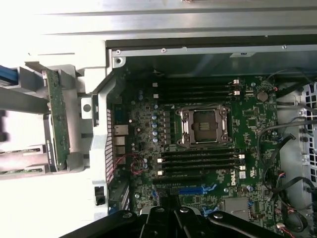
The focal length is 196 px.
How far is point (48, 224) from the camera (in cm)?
36.8
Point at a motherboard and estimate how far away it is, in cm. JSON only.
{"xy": [247, 119], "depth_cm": 36.6}
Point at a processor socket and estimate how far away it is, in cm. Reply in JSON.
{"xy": [205, 125], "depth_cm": 36.1}
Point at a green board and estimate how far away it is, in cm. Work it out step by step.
Location: (59, 124)
Edge pixels: (53, 71), (64, 168)
Size in pixels = √((64 - 53)² + (168 - 71)²) = 98 px
Physical size ≈ 16.4 cm
Depth = focal length · physical size / size in pixels = 196 · 16.4 / 98 = 32.8 cm
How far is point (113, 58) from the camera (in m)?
0.215
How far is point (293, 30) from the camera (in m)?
0.386
